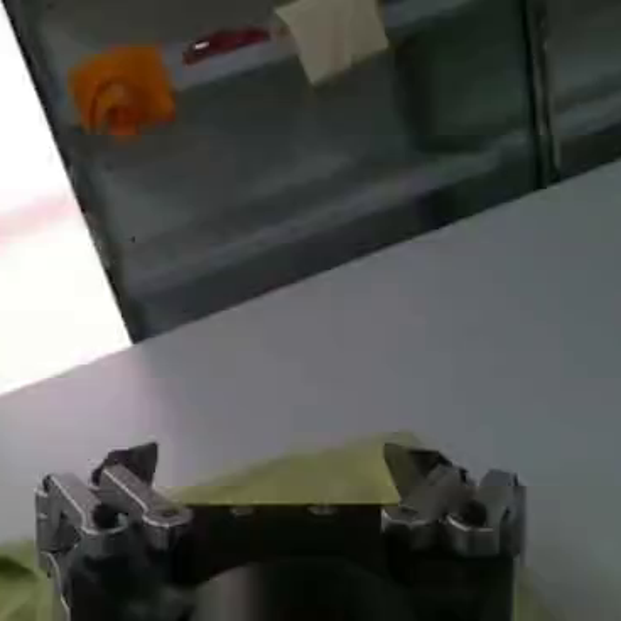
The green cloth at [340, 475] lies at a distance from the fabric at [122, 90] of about 36 in.
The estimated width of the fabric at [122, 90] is 7 in.
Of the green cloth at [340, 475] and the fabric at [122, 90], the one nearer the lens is the green cloth.
